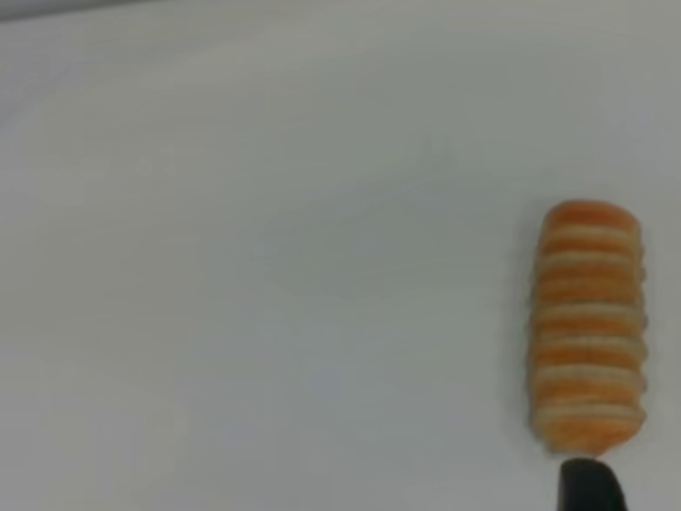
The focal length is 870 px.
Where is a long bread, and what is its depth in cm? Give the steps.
Pixel: (589, 328)
Edges: (587, 200), (587, 456)
Span in the image = 456 − 200 = 256 px
True span ≈ 14.8 cm
Depth = focal length × true span / span in the image = 870 × 14.8 / 256 = 50.3 cm
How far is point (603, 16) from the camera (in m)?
0.593
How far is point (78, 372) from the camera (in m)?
0.517
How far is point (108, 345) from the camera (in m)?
0.522
